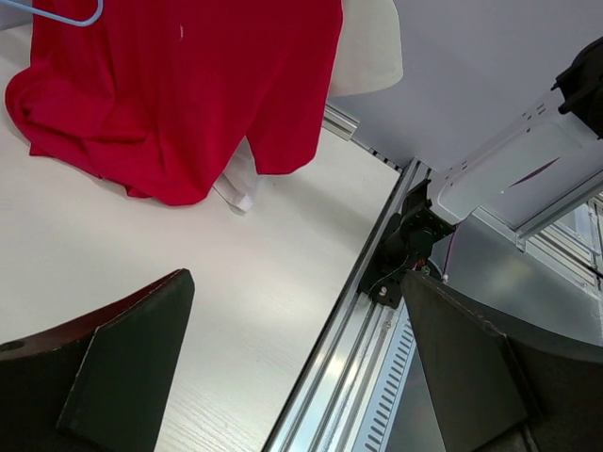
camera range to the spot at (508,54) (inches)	25
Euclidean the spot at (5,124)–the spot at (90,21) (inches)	8
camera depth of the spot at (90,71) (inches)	21
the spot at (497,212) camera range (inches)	33
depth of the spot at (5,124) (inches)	20
